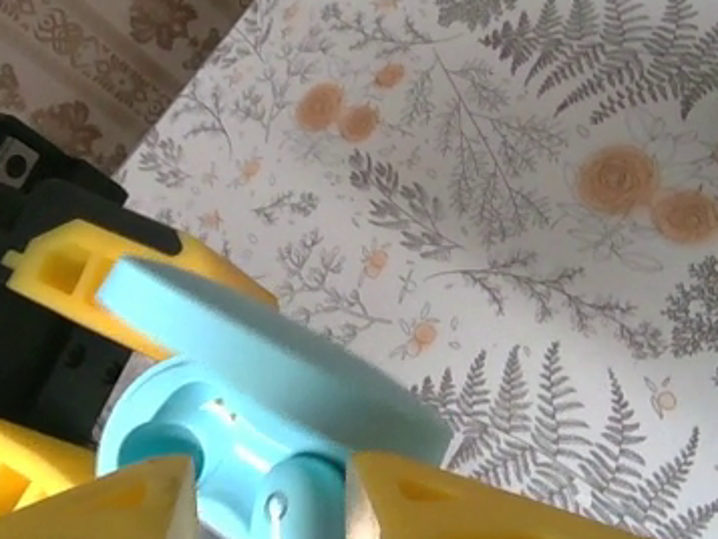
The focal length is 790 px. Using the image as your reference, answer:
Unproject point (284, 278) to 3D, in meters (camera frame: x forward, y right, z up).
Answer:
(0.512, -0.049, -0.006)

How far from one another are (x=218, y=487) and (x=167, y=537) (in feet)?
0.210

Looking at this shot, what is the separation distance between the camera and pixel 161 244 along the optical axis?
157 mm

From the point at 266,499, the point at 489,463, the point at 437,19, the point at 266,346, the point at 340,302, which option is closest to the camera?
the point at 266,346

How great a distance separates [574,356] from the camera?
40.4cm

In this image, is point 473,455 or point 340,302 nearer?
point 473,455

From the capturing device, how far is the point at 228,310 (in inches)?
4.26

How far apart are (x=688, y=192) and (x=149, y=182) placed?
39.4cm

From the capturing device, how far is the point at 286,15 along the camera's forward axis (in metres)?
0.614

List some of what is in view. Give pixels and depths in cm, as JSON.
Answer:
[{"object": "case", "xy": [214, 455], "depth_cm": 13.9}, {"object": "seated earbud", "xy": [302, 521], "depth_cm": 12.2}]

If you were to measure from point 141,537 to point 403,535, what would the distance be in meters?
0.023

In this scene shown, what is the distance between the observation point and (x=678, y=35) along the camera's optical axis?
17.30 inches

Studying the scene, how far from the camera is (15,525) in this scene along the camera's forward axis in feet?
0.239

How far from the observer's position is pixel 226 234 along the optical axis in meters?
0.553

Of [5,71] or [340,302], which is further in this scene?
[5,71]

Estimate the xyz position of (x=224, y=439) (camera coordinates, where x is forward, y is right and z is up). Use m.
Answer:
(0.139, -0.024, -0.029)

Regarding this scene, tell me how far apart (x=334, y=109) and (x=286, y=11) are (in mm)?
125

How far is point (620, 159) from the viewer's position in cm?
43.0
